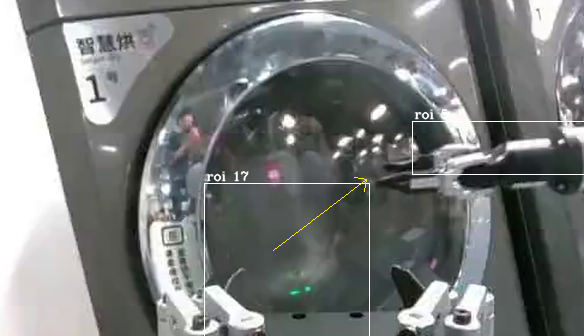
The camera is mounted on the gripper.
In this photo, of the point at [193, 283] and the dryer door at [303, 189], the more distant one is the dryer door at [303, 189].
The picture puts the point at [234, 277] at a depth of 53 cm.
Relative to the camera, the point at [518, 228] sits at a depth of 73 cm.
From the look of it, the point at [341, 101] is 59 cm from the camera.
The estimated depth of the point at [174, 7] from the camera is 51 cm.
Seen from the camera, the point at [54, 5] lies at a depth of 48 cm.
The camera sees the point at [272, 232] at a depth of 55 cm.
